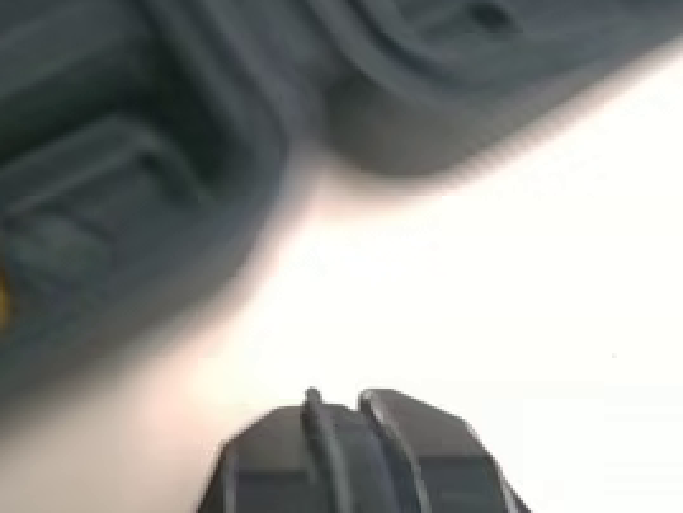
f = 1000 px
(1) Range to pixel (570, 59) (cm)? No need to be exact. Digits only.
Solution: 14
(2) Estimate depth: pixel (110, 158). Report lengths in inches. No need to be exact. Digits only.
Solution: 5
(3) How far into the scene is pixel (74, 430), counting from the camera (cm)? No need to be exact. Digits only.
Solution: 13
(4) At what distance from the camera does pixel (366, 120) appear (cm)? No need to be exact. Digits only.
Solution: 14
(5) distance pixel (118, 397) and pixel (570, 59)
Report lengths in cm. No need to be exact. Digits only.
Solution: 8
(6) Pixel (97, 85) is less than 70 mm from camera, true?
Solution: no
